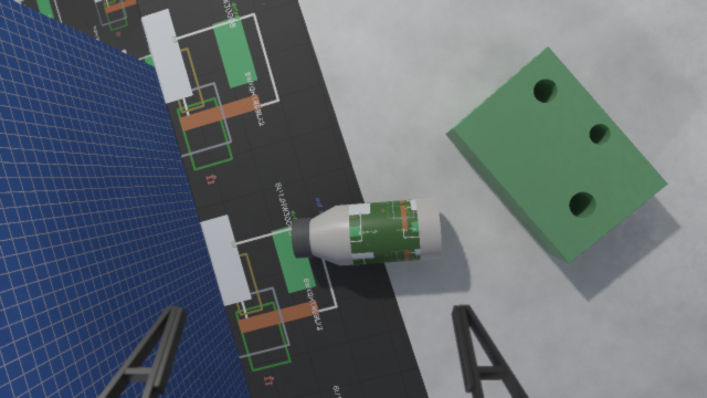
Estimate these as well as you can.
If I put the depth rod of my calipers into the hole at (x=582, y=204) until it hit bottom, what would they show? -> About 4 cm
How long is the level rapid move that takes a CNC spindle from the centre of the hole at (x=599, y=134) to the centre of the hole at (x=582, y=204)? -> About 5 cm
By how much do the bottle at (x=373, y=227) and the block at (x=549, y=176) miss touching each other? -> About 4 cm
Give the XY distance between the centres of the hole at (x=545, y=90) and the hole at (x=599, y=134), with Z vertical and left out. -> About 5 cm
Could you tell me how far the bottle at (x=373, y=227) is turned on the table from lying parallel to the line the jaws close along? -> About 5 degrees
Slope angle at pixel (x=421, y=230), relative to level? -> About 5 degrees
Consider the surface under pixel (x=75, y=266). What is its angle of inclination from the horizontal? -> About 90 degrees
